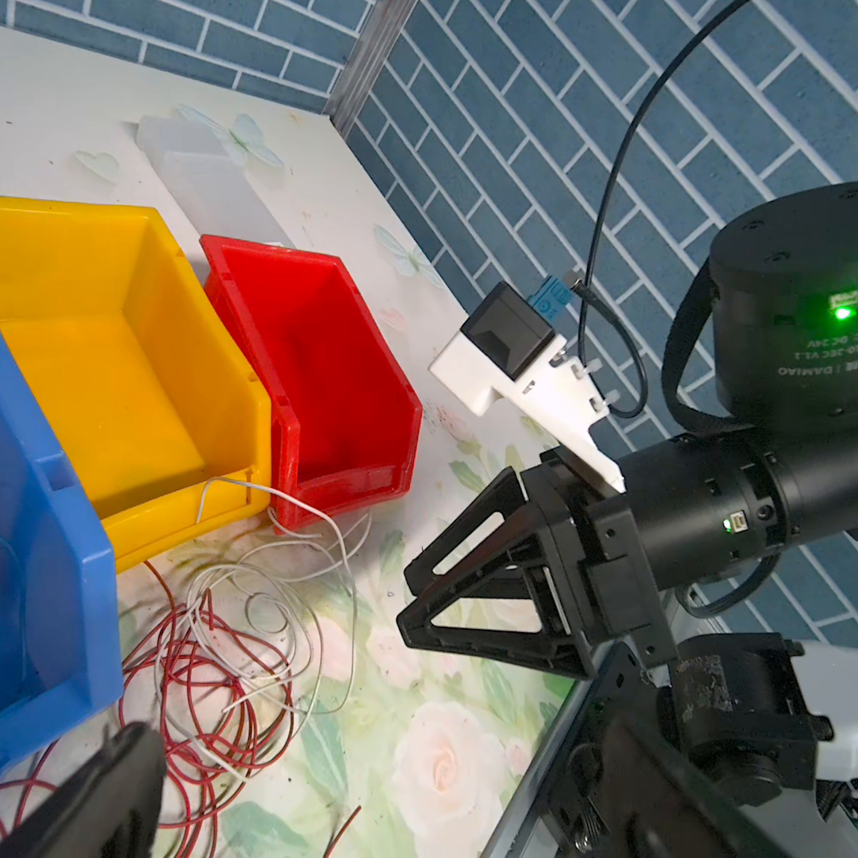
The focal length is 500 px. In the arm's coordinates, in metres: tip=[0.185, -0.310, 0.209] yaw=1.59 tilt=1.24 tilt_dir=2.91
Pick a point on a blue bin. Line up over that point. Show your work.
Blue bin: pixel (52, 505)
Going straight down, the gripper lands at: (125, 817)
Offset right in the picture: about -0.069 m
Offset up in the picture: about 0.067 m
Picture right, in the arm's axes = (cos(yaw), sin(yaw)) = (cos(1.59), sin(1.59)) = (-0.019, 1.000)
Picture up, in the arm's axes = (-sin(yaw), cos(yaw)) = (-1.000, -0.019)
Move = offset right * picture right + offset up * picture up = -0.069 * (-0.019, 1.000) + 0.067 * (-1.000, -0.019) = (-0.066, -0.070) m
Target = tip + move = (0.185, -0.310) + (-0.066, -0.070) = (0.119, -0.380) m
Distance to move = sqrt((-0.066)^2 + (-0.070)^2) = 0.096 m
Lined up before the move (within 0.02 m)? 0.096 >= 0.02, so no
